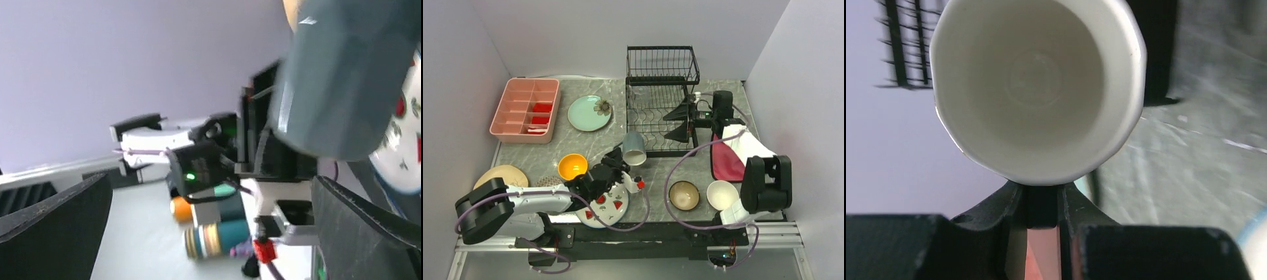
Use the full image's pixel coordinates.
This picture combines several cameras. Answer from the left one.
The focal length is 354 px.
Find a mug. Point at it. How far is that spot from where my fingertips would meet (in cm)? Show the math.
Where the fingertips would meet: pixel (210, 179), depth ≈ 14.9 cm
Mug: pixel (350, 58), depth ≈ 19.5 cm
Ahead = object depth - fingertip depth = 19.5 - 14.9 = 4.6 cm
Right of the fingertips ≈ 7.6 cm
Down from the fingertips ≈ -6.2 cm
Straight-line distance = √(ahead² + right² + down²) = √(4.6² + 7.6² + (-6.2)²) = 10.8 cm
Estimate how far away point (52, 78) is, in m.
0.904
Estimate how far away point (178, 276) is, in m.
3.362
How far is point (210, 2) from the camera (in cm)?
80.7
